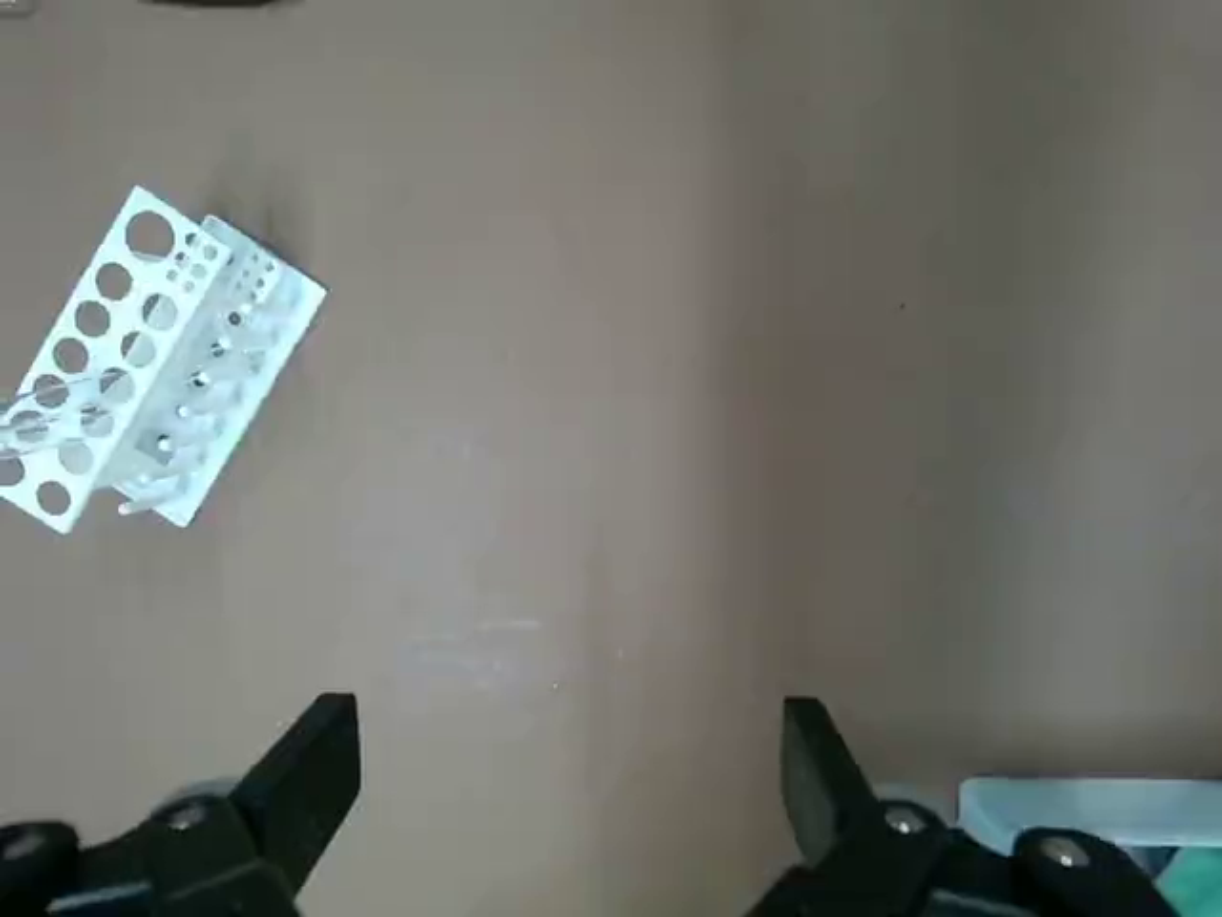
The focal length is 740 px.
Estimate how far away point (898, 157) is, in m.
0.536
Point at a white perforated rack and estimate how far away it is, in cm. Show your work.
Location: (180, 325)
Endpoints: (57, 531), (237, 231)
Apparent size = √((237 - 57)² + (531 - 231)²) = 350 px
True size ≈ 23.9 cm
Depth = focal length × true size / apparent size = 740 × 23.9 / 350 = 50.5 cm
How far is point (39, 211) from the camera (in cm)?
54.4
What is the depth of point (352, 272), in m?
0.550
